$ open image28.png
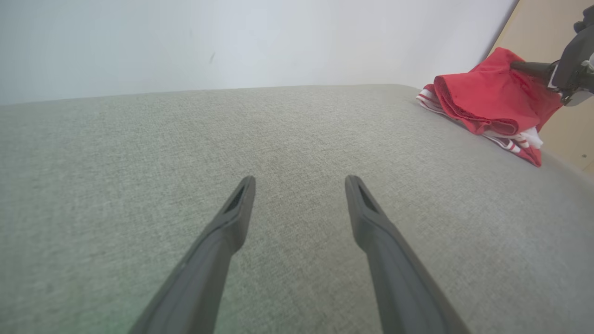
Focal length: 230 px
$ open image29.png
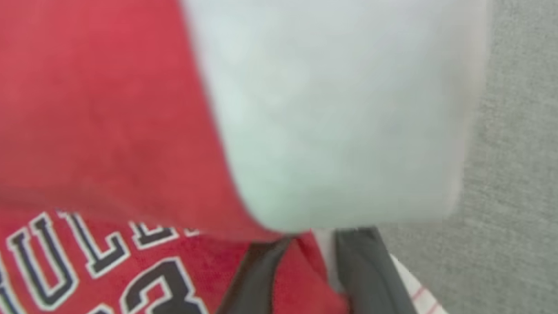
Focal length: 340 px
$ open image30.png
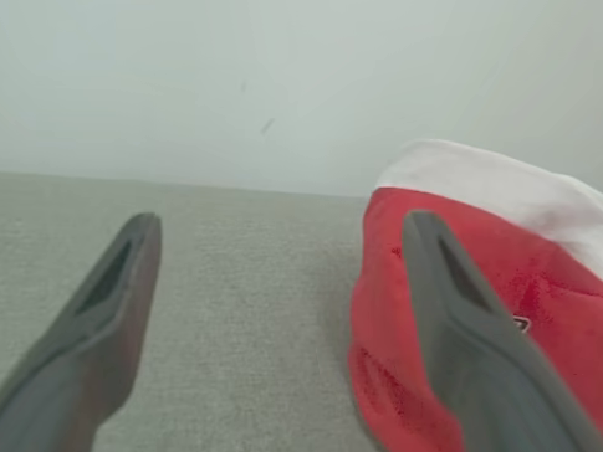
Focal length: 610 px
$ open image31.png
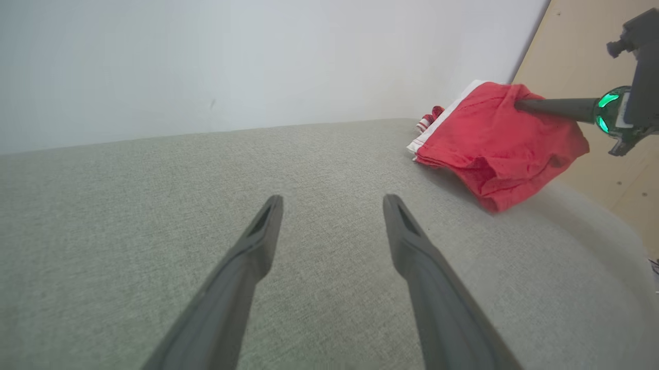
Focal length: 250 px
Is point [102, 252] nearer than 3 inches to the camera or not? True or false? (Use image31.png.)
False
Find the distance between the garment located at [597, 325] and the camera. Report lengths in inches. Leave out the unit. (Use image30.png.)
9.2
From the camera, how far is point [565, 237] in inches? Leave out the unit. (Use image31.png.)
10.7
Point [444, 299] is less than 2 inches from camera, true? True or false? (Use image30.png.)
False
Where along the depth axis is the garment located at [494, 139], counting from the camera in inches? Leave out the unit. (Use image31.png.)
11.1
